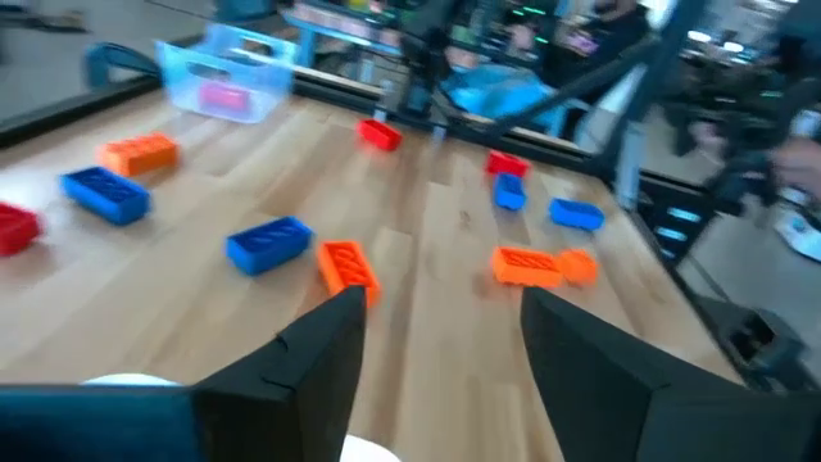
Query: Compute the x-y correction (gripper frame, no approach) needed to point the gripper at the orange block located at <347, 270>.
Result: Go 0.066 metres to the left and 0.089 metres down.
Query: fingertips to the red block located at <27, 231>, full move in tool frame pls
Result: Using the gripper's own axes, the move from the fingertips to the red block located at <27, 231> is 0.292 metres to the left, 0.045 metres down and 0.185 metres forward.
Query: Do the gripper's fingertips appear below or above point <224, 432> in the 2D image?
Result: In the 2D image, the gripper's fingertips are above point <224, 432>.
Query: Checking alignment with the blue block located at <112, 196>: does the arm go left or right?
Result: Should be left.
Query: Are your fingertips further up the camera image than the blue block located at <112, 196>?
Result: No.
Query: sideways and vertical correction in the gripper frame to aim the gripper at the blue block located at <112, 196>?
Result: To center the blue block located at <112, 196> on the tool axis, the gripper moves 0.263 metres to the left and 0.032 metres down.
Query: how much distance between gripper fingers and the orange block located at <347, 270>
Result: About 0.243 metres.
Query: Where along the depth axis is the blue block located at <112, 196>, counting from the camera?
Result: Somewhere near 0.344 metres.
